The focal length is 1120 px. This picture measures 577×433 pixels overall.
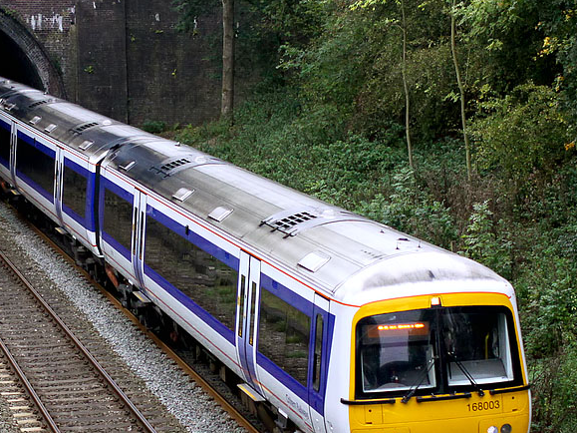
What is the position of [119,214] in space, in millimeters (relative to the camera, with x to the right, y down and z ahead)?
(-2649, -39, 17377)

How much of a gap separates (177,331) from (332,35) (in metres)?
12.3

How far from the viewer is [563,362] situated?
13163mm

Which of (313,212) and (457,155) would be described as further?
(457,155)

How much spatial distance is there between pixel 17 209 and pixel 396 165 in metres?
9.06

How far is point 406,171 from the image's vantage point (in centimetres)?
2006

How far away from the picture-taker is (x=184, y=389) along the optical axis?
14.7m

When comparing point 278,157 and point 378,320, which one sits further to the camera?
point 278,157

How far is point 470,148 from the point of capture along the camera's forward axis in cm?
2235

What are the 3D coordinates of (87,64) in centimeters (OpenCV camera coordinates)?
(-606, -457, 3362)

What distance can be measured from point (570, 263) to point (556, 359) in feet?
8.32

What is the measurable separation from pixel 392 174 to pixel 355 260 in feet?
40.8

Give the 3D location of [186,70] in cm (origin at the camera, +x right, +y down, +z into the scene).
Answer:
(-321, -458, 3528)

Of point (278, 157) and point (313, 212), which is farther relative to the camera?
point (278, 157)

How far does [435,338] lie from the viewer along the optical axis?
993cm

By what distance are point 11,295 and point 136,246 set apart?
12.9 ft

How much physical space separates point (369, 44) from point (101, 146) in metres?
7.60

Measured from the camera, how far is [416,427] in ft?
32.0

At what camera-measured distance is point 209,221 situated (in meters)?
13.6

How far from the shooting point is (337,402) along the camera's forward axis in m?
9.77

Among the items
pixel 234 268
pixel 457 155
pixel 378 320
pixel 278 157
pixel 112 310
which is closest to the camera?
pixel 378 320

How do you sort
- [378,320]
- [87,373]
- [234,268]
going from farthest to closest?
[87,373] > [234,268] > [378,320]

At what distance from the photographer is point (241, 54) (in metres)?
34.9
